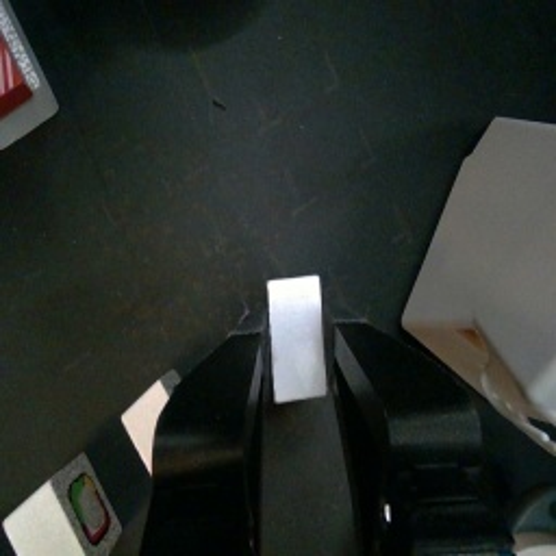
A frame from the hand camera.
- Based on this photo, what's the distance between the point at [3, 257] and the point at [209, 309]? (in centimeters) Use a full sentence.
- Measured in 3D, the distance from the point at [3, 257] to the point at [209, 309] is 9.2 cm.
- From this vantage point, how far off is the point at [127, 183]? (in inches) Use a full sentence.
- The distance between the lens and the point at [127, 183] is 6.1 in.
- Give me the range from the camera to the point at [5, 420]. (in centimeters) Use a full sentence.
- Along the camera's viewing axis, the point at [5, 420] is 14.4 cm out.
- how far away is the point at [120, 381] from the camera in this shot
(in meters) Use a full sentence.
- The point at [120, 381] has a depth from the camera of 0.150 m.
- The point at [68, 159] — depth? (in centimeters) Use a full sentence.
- Relative to the camera, the point at [68, 159] sits at a depth of 15.4 cm.
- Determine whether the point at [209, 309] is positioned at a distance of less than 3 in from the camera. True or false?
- false
